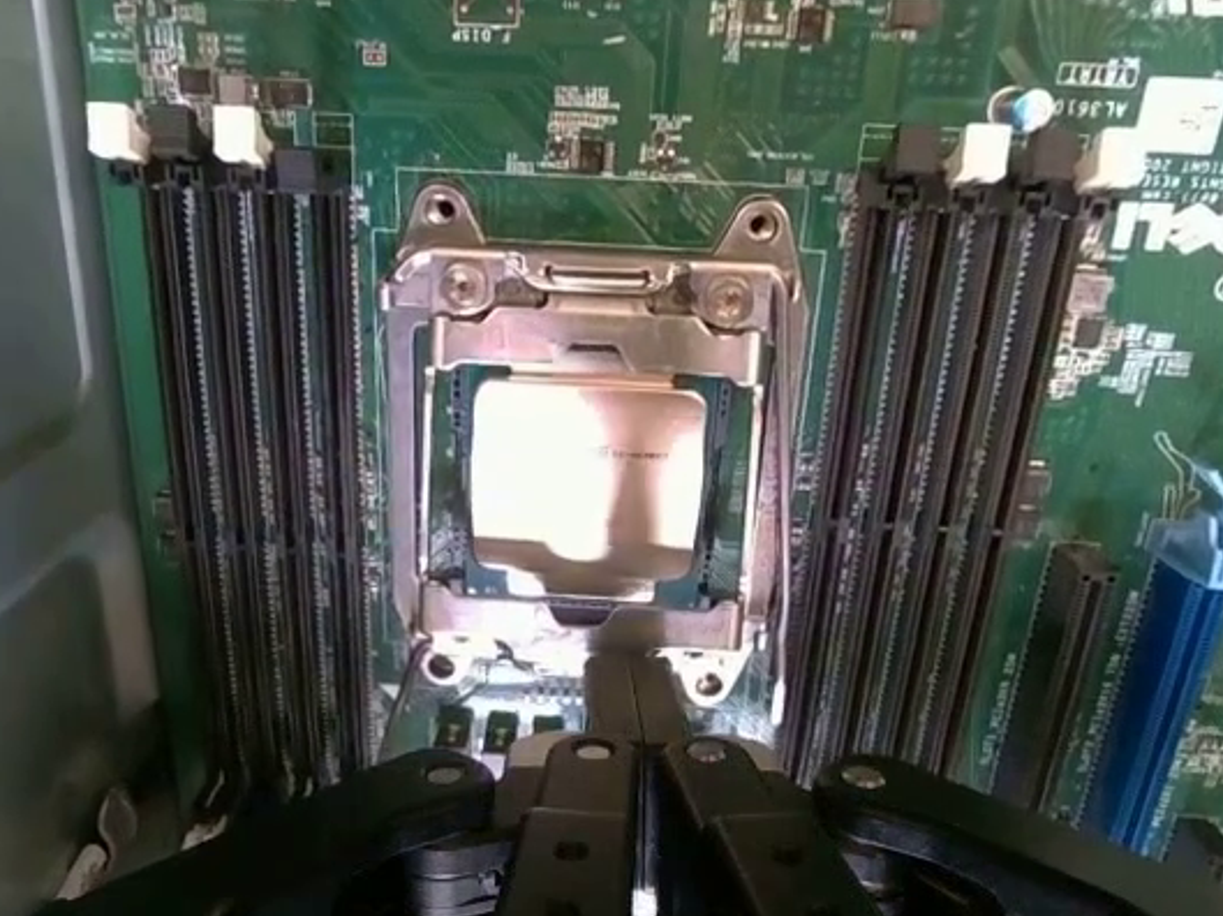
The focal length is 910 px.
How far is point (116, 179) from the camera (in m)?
0.147
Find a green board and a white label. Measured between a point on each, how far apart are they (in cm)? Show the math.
Green board: pixel (623, 47), depth ≈ 14.9 cm
White label: pixel (1182, 109), depth ≈ 14.6 cm
Offset in the image plane ≈ 9.2 cm
Depth offset = 14.9 − 14.6 = 0.3 cm
Straight-line distance = √(offset in the image plane² + depth offset²) = √(9.2² + 0.3²) = 9.2 cm
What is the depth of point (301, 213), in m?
0.160
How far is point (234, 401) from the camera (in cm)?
17.0
